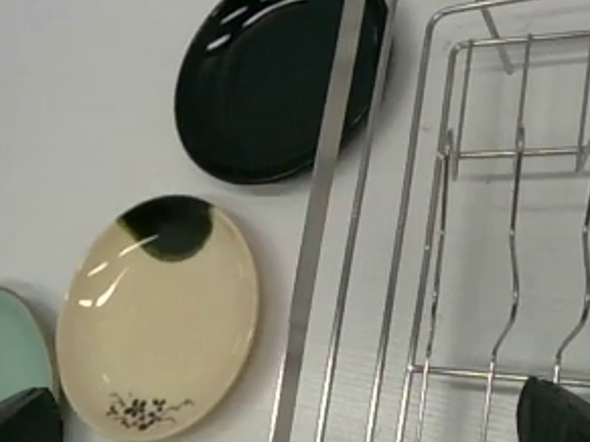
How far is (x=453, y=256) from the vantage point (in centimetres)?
40.8

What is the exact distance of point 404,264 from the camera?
421 mm

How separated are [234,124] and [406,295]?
16.5cm

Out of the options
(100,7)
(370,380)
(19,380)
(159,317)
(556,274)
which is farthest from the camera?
(100,7)

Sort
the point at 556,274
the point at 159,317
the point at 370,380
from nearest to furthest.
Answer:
the point at 556,274 → the point at 370,380 → the point at 159,317

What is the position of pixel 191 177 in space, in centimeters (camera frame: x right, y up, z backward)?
(-6.6, 2.7, -51.9)

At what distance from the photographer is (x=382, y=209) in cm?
43.9

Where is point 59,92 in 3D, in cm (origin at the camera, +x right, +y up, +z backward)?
(-17.7, 9.6, -61.8)

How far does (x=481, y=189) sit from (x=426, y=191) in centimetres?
3.0

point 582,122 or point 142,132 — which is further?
point 142,132

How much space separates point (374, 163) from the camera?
45.2cm

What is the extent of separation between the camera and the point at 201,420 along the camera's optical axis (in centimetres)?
45.1

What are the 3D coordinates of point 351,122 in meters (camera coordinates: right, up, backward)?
(0.032, 0.054, -0.451)

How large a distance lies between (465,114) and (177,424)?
234 mm

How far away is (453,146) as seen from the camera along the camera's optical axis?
430 millimetres

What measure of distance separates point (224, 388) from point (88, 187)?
0.654 feet

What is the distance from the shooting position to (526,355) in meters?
0.370

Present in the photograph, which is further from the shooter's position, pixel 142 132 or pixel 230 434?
pixel 142 132

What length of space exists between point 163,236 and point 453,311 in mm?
198

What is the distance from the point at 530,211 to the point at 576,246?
3.0cm

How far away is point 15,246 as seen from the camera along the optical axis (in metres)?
0.585

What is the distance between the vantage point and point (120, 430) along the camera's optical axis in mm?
466

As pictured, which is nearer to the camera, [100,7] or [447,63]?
[447,63]
